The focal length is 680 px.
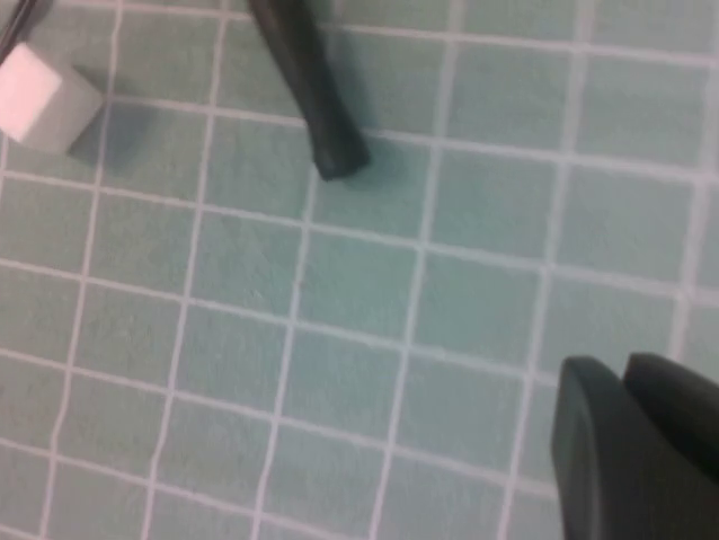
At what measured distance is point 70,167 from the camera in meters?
0.312

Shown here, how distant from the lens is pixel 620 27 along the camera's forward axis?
0.274m

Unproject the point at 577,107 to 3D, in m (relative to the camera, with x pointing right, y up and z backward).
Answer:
(0.087, 0.065, -0.275)

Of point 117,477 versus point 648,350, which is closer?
point 648,350

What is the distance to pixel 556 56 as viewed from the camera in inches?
10.96

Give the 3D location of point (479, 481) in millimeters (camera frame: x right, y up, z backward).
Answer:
(48, -85, -273)

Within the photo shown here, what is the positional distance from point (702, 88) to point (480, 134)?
85 millimetres

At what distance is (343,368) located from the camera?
28.6 centimetres

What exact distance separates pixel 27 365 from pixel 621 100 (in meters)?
0.279

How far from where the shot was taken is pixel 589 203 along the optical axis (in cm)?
27.1

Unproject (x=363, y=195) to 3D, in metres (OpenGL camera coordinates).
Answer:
(0.002, 0.032, -0.290)

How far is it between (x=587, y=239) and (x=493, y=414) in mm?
79

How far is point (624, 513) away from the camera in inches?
2.72

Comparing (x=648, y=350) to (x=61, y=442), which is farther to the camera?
(x=61, y=442)

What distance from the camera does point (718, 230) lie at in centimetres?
26.0

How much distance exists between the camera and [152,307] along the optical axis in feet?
0.977

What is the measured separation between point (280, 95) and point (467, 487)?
181 mm

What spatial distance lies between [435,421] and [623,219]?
0.358ft

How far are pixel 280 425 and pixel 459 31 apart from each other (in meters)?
0.184

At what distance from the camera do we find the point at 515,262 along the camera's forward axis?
275mm
